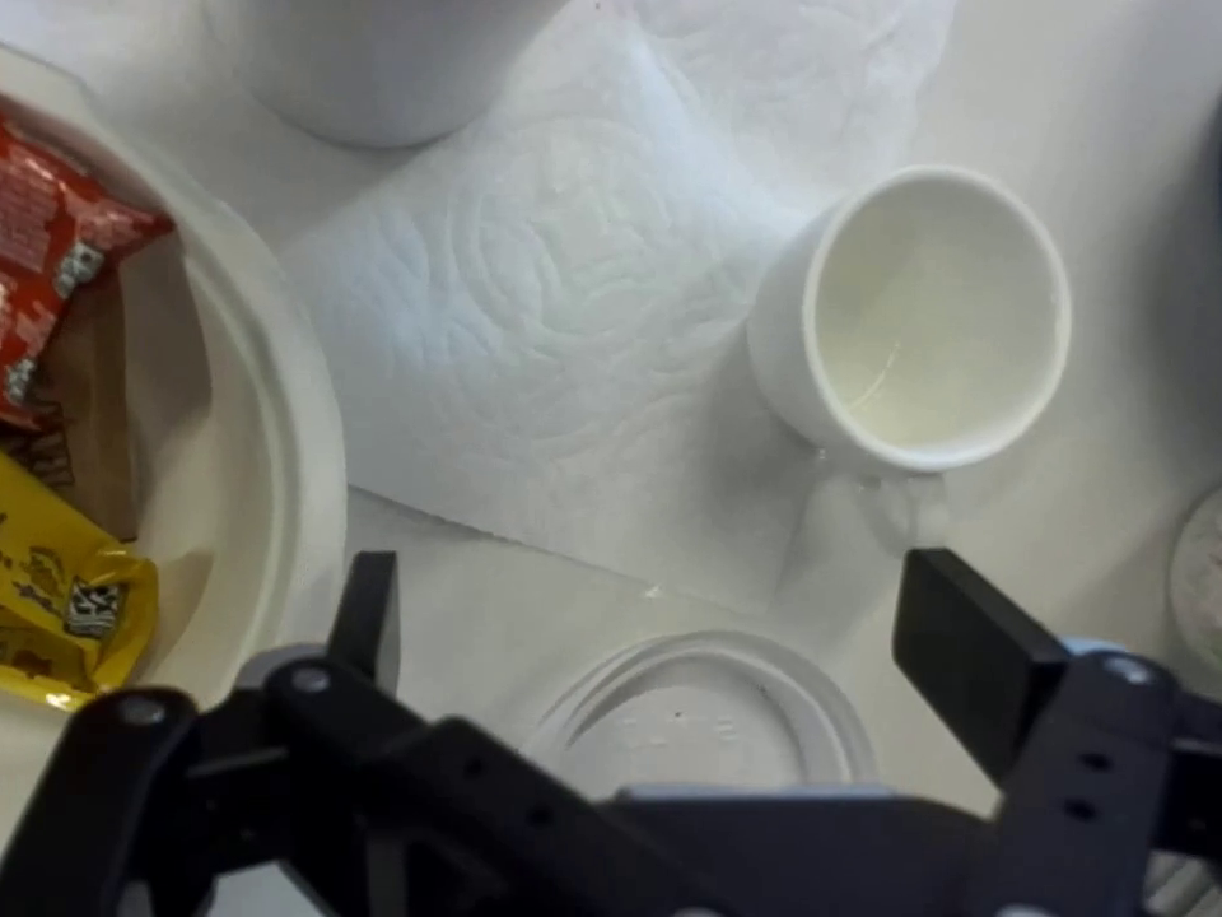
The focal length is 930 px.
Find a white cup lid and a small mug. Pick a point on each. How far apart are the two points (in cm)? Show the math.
White cup lid: at (709, 712), depth ≈ 22.9 cm
Small mug: at (931, 319), depth ≈ 21.9 cm
Offset in the image plane ≈ 10.7 cm
Depth offset = 22.9 - 21.9 = 1.0 cm
Distance = √(offset in the image plane² + depth offset²) = √(10.7² + 1.0²) = 10.7 cm
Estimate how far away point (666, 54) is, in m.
0.223
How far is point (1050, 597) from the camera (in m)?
0.252
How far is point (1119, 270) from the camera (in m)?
0.253
